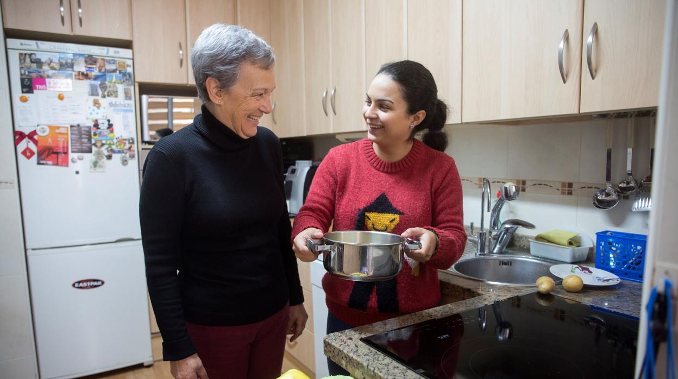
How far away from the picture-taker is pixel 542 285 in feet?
3.81

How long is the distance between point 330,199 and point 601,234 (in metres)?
0.89

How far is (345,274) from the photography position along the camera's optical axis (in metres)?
0.86

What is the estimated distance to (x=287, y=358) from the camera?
2.47m

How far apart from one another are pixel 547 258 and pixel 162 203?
130cm

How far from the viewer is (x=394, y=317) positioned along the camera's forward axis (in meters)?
1.04

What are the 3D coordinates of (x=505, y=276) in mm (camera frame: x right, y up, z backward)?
(633, -332, -1597)

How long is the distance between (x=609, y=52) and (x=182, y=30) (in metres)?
2.19

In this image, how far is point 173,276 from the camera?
99 cm

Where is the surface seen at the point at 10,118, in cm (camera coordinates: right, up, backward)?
(-160, 35, -204)

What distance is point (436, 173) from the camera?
1066mm

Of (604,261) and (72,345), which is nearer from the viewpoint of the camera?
(604,261)

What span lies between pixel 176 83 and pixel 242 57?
5.47ft

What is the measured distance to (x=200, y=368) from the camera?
3.27 ft

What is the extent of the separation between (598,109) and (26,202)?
248cm

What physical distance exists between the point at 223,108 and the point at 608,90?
3.22 feet

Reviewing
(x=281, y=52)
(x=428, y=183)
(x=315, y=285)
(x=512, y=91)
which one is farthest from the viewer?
(x=281, y=52)

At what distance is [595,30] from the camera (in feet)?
3.57

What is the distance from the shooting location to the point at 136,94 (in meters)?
2.34

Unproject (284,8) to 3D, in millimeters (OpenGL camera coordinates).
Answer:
(-333, 1111, -2582)

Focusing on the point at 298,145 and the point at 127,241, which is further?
the point at 298,145

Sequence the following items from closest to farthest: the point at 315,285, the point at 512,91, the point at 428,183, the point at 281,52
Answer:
the point at 428,183 < the point at 512,91 < the point at 315,285 < the point at 281,52

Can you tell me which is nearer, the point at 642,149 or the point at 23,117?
the point at 642,149
